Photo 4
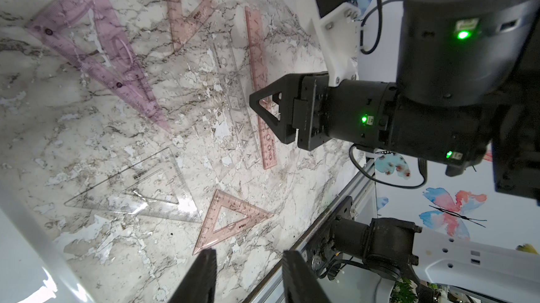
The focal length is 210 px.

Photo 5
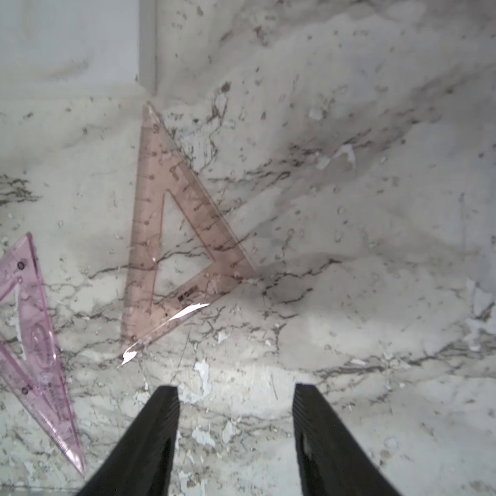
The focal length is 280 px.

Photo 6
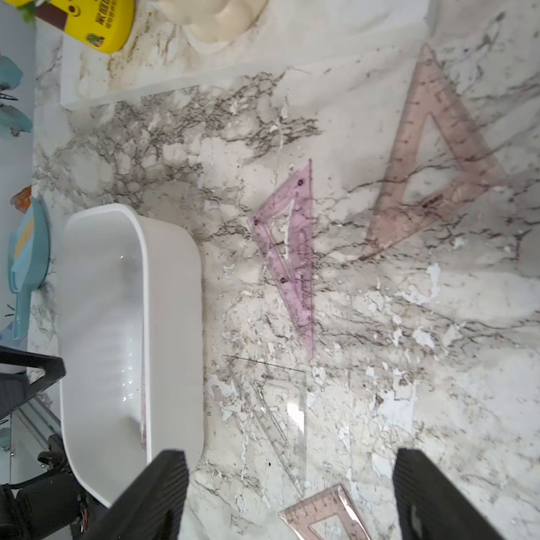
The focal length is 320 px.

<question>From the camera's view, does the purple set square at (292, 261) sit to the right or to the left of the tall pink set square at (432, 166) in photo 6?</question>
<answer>Left</answer>
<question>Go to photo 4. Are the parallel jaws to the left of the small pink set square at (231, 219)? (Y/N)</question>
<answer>N</answer>
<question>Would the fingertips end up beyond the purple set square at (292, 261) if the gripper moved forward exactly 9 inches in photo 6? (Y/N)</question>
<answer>Y</answer>
